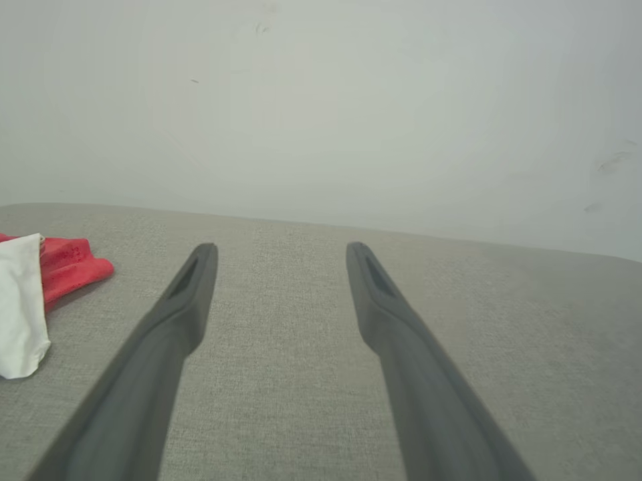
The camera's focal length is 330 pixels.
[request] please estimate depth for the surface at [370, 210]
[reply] Approximately 69.3 cm.
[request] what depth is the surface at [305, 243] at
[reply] Approximately 42.1 cm.
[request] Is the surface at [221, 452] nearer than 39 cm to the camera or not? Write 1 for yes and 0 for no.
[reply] 1
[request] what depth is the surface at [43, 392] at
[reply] Approximately 19.4 cm.
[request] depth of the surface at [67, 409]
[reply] Approximately 18.9 cm.
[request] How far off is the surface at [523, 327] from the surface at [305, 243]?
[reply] Approximately 24.9 cm.
